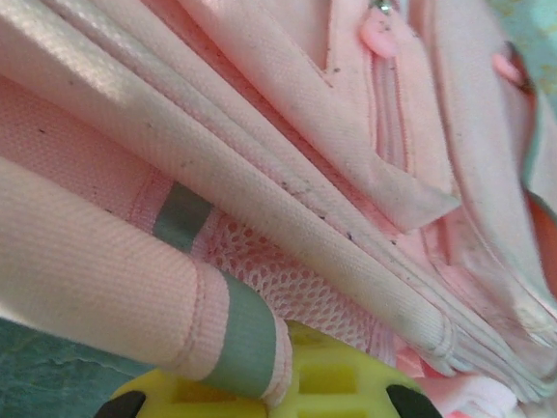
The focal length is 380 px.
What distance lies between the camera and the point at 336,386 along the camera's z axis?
0.237 ft

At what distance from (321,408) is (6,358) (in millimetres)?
141

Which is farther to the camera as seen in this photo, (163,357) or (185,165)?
(185,165)

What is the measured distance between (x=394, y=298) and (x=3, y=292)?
0.085 meters

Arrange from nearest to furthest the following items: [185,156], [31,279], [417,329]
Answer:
[31,279]
[185,156]
[417,329]

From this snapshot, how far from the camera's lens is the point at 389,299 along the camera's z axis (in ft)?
0.324

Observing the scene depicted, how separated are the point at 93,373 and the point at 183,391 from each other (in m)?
0.122

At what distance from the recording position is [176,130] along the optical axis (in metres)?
0.071

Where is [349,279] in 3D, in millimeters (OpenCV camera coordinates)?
(18, 17, 94)

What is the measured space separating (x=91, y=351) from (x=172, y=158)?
0.127 metres

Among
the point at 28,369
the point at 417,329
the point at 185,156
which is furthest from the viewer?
the point at 28,369

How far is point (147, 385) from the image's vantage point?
65 millimetres

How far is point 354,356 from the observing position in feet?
0.241

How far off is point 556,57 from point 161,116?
0.508 meters

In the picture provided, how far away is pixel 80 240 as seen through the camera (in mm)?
49

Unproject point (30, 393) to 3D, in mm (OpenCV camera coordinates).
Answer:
(-96, 72, 146)

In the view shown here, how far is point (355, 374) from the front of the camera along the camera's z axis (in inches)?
2.70

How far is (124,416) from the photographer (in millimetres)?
57

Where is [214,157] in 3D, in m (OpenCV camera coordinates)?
(-0.013, -0.010, 0.075)

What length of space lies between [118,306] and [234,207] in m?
0.036

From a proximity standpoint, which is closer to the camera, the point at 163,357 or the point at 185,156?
the point at 163,357

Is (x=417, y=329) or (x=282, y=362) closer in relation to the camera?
(x=282, y=362)

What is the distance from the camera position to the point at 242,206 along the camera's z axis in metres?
0.080
